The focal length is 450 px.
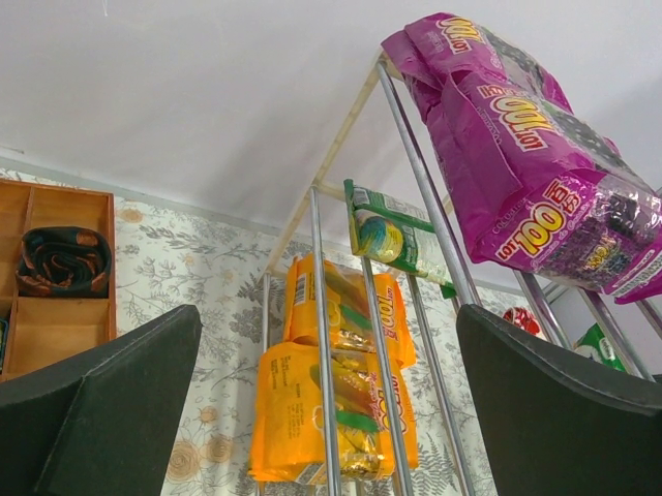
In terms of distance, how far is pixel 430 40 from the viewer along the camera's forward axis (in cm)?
36.4

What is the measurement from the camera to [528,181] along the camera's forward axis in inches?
9.03

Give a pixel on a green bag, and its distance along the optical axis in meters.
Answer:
[394,241], 0.467 meters

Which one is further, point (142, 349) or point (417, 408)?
point (417, 408)

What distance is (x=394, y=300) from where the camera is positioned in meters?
0.611

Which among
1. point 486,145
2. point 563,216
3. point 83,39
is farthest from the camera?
point 83,39

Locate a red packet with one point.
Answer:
(522, 321)

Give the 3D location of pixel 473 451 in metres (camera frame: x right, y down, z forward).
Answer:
(0.198, 0.283, 0.610)

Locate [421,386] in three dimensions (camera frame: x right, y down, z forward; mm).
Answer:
(134, 205, 652)

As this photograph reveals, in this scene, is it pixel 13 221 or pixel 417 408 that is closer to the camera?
pixel 13 221

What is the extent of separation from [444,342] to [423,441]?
7.75 inches

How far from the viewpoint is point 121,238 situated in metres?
0.592

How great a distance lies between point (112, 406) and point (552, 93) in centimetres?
40.6

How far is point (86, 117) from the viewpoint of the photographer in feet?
1.919

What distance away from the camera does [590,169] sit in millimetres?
229

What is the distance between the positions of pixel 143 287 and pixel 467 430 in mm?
485

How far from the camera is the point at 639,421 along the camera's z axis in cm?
6.2

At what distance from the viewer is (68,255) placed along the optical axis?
47.8 centimetres

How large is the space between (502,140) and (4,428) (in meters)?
0.257
